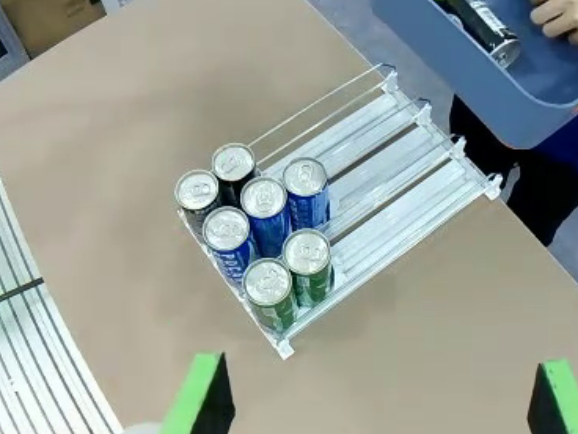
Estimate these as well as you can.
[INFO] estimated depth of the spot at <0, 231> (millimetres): 950
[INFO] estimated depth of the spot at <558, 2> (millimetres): 487
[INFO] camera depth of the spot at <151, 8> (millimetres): 962
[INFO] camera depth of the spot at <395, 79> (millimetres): 827
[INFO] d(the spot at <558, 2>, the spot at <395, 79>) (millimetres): 356
